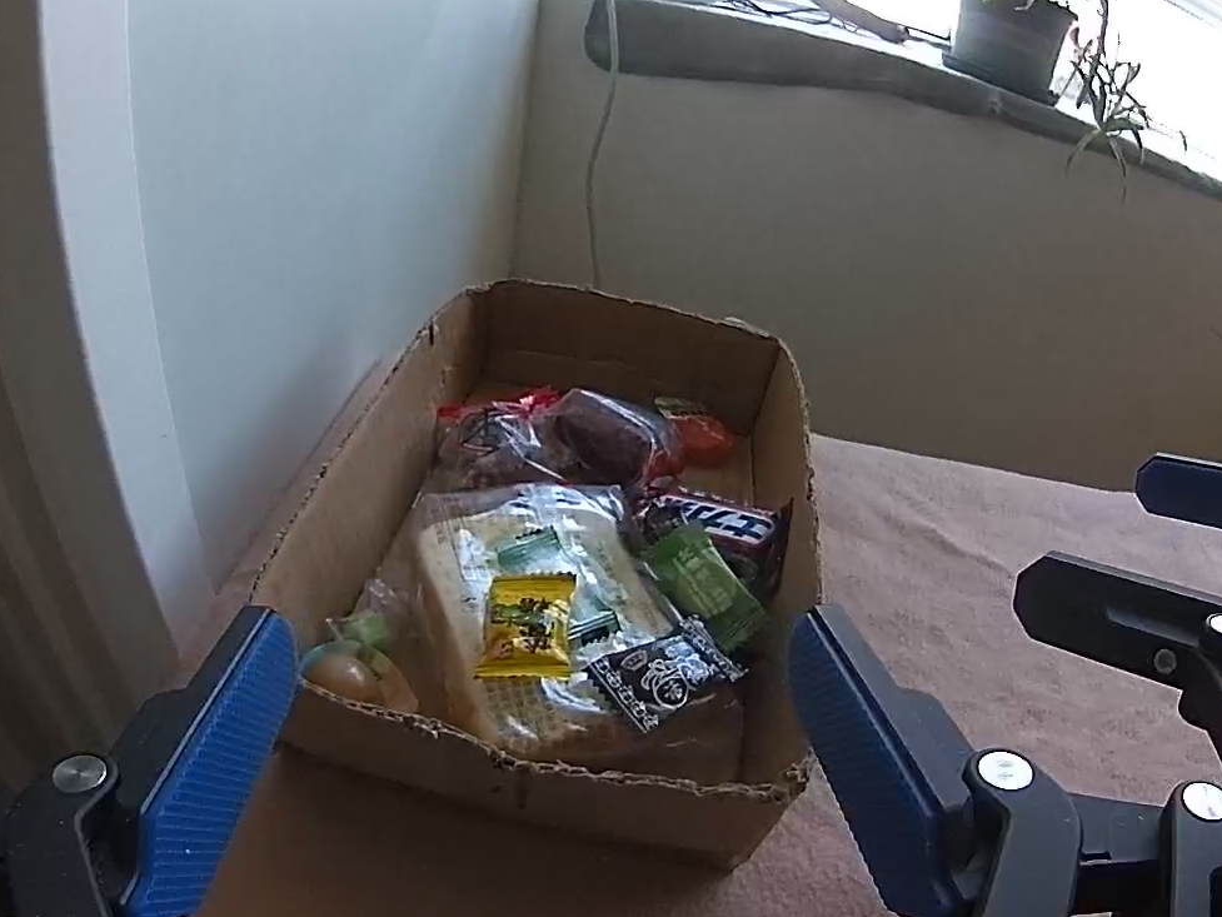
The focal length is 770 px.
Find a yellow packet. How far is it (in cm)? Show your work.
Position in the image: (527, 627)
Endpoints: (484, 623), (568, 629)
Size in the image = √((568 − 484)² + (629 − 623)²) = 84 px
Physical size ≈ 2.6 cm
Distance from the camera = focal length × physical size / size in the image = 770 × 2.6 / 84 = 23.8 cm
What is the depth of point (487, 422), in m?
0.329
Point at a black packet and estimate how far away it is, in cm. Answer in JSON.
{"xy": [664, 674], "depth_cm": 22.1}
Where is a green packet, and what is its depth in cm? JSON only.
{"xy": [702, 581], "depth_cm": 26.1}
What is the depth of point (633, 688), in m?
0.218
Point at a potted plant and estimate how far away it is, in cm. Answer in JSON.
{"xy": [1008, 30], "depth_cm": 62.6}
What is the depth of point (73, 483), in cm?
20.4
